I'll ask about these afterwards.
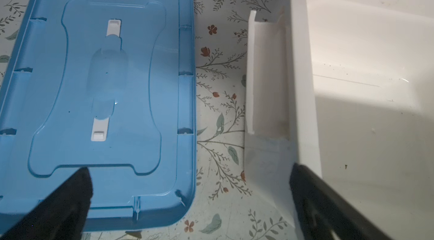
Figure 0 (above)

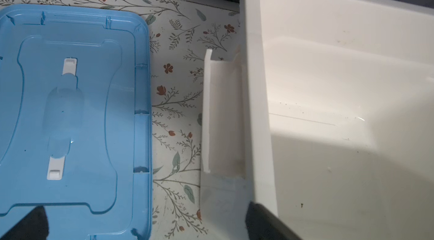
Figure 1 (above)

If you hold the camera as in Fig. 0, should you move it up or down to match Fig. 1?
up
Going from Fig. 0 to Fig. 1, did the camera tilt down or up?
up
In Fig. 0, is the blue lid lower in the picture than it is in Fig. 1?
no
